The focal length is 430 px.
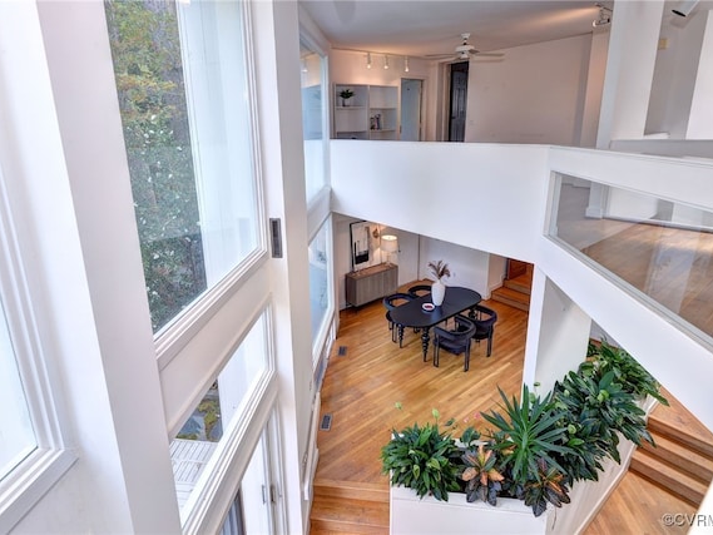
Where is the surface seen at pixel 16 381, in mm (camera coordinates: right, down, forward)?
(-889, 299, 1087)

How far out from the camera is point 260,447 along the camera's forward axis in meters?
3.40

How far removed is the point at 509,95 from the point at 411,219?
396 cm

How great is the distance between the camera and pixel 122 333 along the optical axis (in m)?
1.29

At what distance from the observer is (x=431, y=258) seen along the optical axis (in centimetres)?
1131

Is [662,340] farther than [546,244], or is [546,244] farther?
[546,244]

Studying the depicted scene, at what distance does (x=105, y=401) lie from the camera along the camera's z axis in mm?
1204

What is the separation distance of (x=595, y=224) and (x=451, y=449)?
235cm

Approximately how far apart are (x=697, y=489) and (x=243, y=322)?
5.75 meters

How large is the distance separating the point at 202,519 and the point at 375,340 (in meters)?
6.45

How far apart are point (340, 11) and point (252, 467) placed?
17.3 ft

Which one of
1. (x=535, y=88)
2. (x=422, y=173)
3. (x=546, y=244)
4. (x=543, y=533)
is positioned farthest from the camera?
(x=535, y=88)

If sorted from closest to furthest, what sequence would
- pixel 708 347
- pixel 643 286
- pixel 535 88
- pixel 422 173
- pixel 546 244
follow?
pixel 708 347 → pixel 643 286 → pixel 546 244 → pixel 422 173 → pixel 535 88

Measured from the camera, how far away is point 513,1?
5.23 m

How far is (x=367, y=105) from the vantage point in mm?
8571

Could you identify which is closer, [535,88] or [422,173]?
[422,173]

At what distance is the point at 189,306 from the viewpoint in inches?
78.9

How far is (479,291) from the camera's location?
410 inches

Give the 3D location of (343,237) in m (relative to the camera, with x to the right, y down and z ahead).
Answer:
(-0.28, -0.66, 9.36)

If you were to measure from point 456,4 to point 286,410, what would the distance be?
16.3ft

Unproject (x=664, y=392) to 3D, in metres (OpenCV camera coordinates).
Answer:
(4.49, 1.83, 6.44)

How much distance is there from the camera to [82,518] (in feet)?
4.01

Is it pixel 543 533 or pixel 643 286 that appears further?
pixel 543 533
